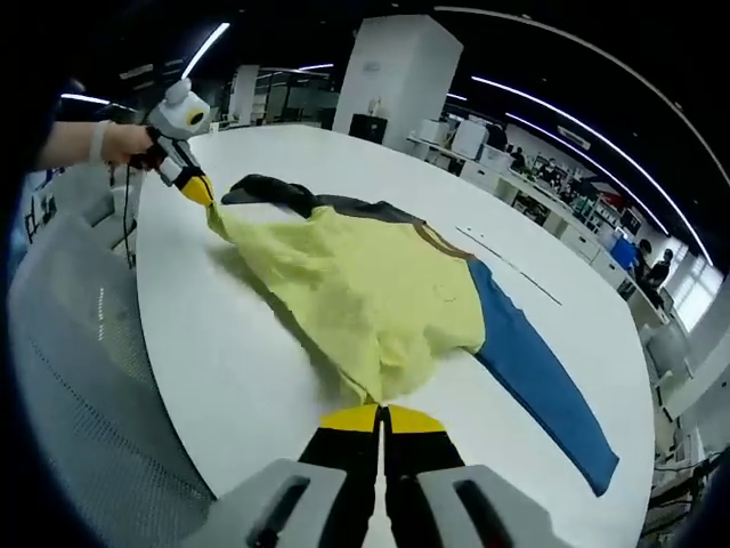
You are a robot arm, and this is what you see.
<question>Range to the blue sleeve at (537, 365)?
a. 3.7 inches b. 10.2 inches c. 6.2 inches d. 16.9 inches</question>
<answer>b</answer>
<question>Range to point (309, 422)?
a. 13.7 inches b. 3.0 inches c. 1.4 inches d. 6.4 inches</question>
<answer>d</answer>
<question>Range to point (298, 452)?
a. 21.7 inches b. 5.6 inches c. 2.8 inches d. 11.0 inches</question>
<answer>b</answer>
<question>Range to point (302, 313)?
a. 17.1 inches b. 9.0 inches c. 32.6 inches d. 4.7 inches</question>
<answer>b</answer>
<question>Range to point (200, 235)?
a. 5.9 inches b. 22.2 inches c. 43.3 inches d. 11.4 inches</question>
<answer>d</answer>
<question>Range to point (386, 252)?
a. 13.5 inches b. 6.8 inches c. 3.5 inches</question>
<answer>a</answer>
